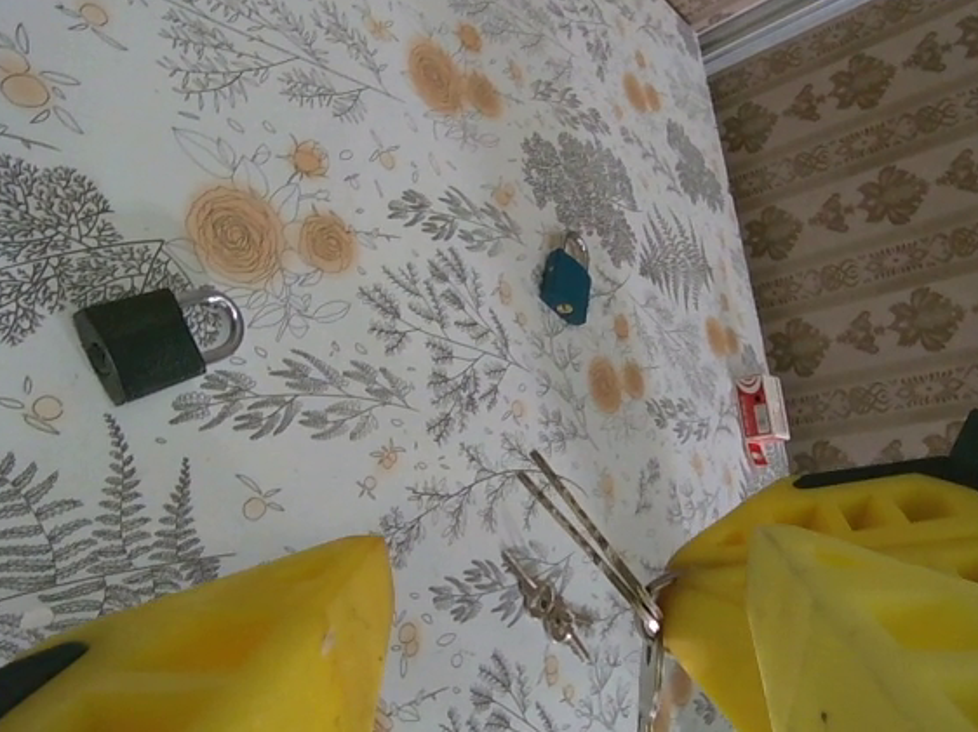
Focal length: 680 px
Q: Suppose the arm on whichever side of the frame is closer handles the dark padlock. Is that the right-side arm?
A: No.
Q: Is the dark padlock's pixel x-coordinate less than half the image width?
A: Yes.
